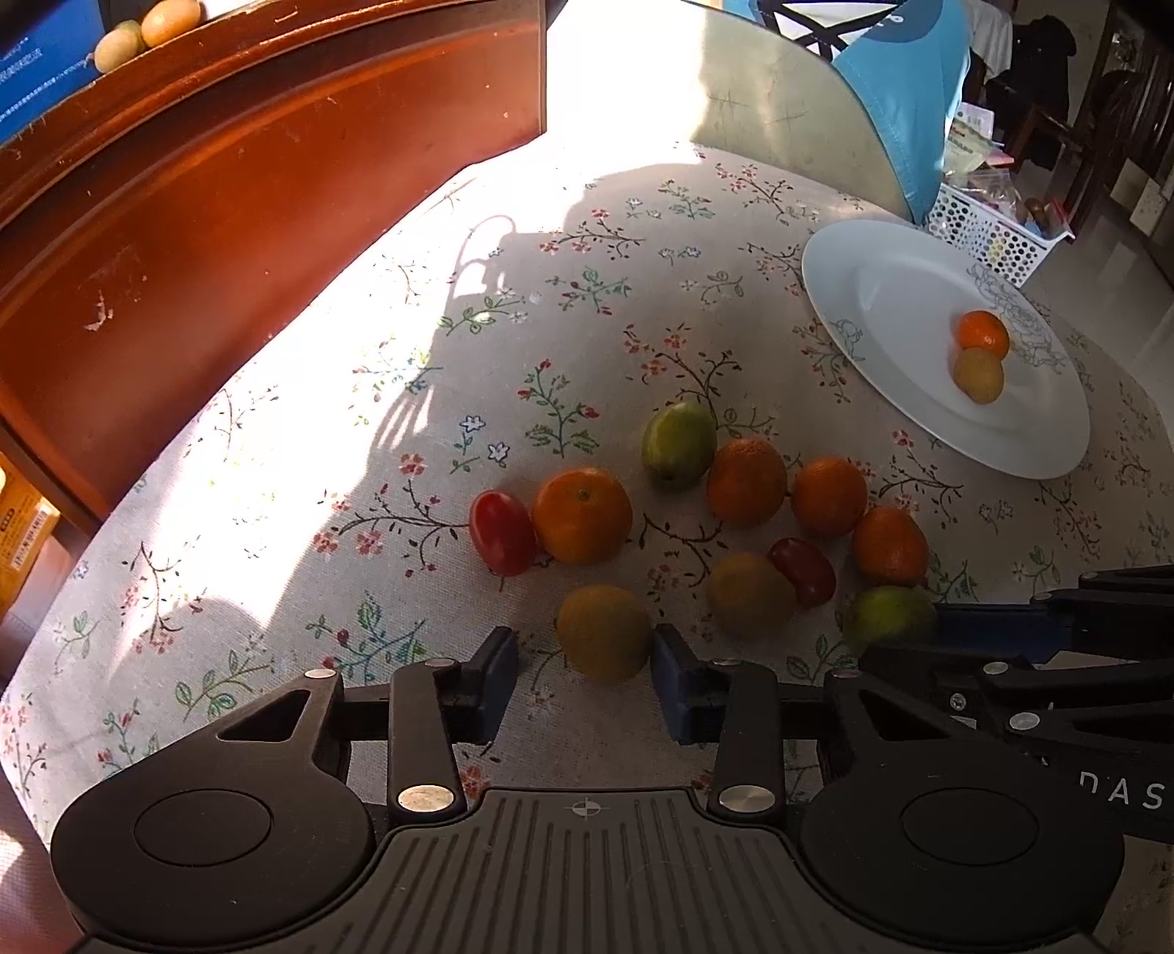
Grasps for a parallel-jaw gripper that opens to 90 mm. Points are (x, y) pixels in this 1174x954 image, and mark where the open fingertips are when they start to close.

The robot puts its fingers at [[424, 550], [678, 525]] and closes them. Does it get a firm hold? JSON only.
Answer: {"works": true}

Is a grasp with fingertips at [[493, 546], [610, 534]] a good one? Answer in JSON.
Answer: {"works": false, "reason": "too_narrow"}

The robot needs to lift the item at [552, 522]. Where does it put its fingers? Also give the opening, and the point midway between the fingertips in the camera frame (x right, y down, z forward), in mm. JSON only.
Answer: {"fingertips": [[436, 543], [665, 518]], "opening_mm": 79, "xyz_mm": [-13, 8, 186]}

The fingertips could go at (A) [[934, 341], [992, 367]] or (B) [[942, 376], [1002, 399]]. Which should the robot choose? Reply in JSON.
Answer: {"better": "B", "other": "misses"}

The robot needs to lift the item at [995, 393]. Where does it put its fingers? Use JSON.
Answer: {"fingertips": [[936, 354], [1007, 417]]}

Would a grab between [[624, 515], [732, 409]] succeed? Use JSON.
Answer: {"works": false, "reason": "blocked"}

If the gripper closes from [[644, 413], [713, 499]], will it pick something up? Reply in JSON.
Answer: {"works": false, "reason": "finger_hits_object"}

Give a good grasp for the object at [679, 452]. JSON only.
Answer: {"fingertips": [[634, 427], [792, 524]]}

